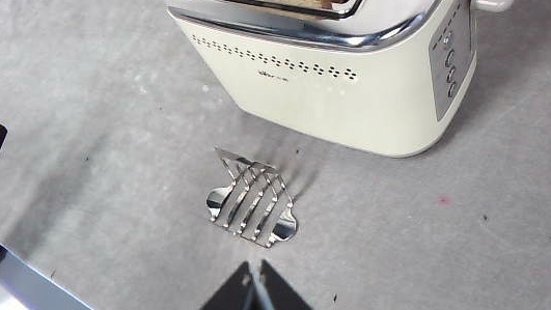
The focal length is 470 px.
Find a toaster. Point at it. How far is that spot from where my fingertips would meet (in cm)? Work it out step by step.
Where the fingertips would meet: pixel (259, 295), depth ≈ 12.3 cm
Toaster: pixel (369, 71), depth ≈ 34.0 cm
Ahead = object depth - fingertip depth = 34.0 - 12.3 = 21.7 cm
Right of the fingertips ≈ 8.2 cm
Down from the fingertips ≈ -11.1 cm
Straight-line distance = √(ahead² + right² + down²) = √(21.7² + 8.2² + (-11.1)²) = 25.7 cm
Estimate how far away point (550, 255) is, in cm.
38.3
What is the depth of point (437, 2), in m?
0.316
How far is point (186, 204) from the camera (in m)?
0.551
